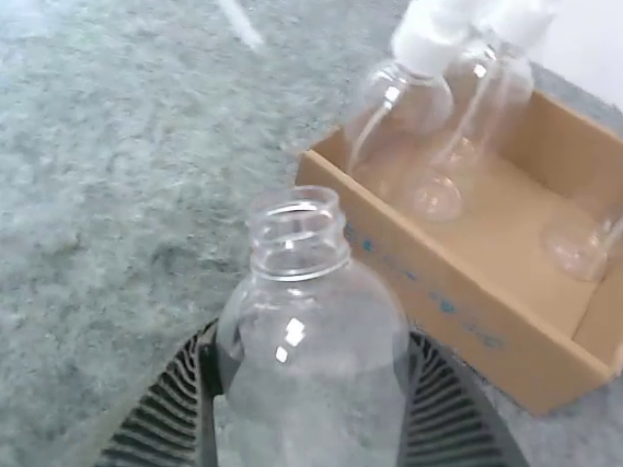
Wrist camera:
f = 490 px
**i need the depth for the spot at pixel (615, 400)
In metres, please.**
0.226 metres

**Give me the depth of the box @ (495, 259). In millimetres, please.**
262 millimetres

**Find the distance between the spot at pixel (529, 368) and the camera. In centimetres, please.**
20.2 centimetres

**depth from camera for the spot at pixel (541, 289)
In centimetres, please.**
25.3 centimetres

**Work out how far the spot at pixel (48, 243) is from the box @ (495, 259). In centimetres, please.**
22.0 centimetres

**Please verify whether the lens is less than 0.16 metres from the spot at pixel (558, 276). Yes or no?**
No

